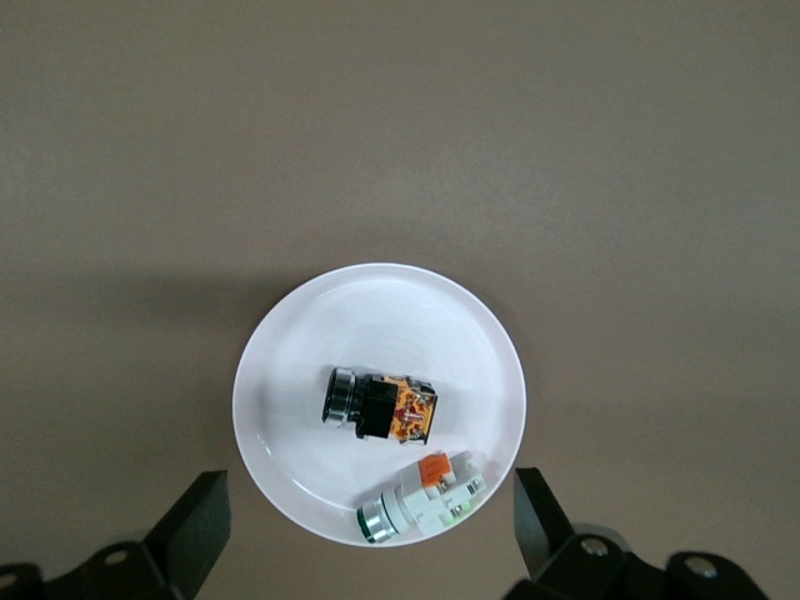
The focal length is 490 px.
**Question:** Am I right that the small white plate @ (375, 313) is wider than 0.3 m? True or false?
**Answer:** false

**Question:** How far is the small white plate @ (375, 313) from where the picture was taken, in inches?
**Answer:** 12.2 in

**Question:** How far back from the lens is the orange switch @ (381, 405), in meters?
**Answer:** 0.289 m

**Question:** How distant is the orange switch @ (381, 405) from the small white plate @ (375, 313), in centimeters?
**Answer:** 5.9 cm

